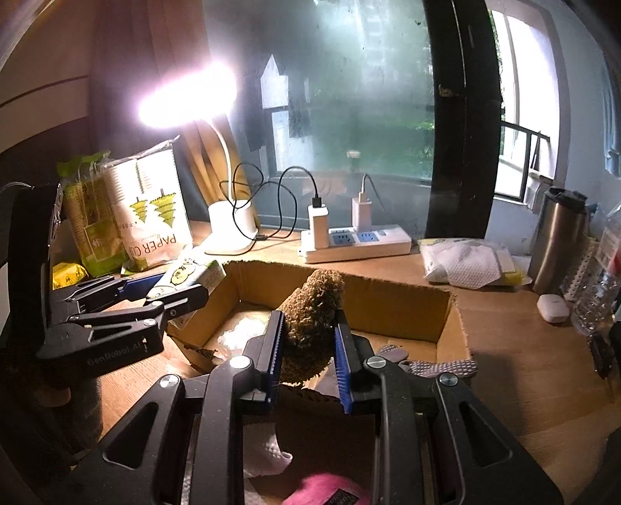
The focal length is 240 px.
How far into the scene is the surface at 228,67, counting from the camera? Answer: 38.9 cm
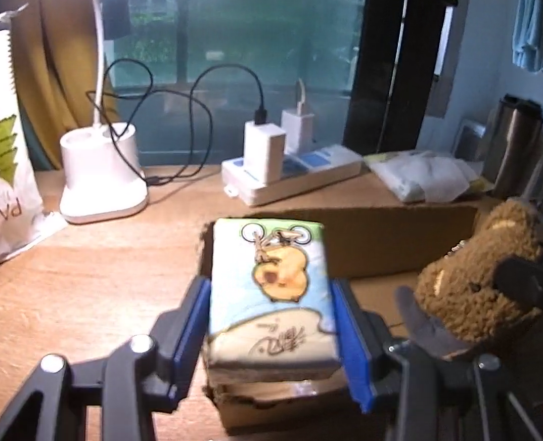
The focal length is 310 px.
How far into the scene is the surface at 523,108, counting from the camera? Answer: 32.9 cm
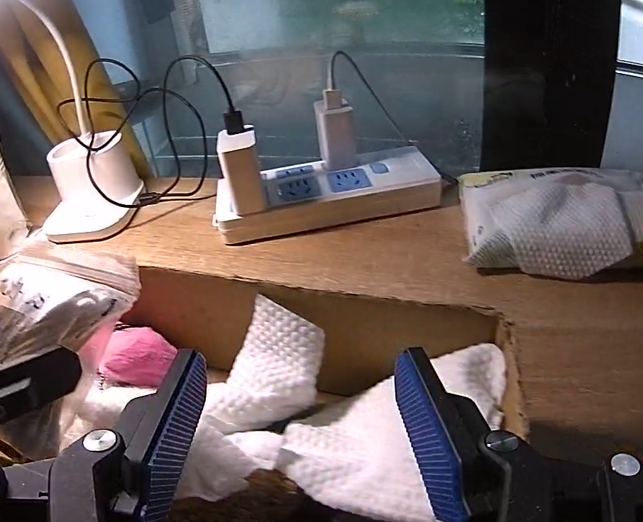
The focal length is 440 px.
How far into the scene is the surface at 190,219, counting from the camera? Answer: 39.1 cm
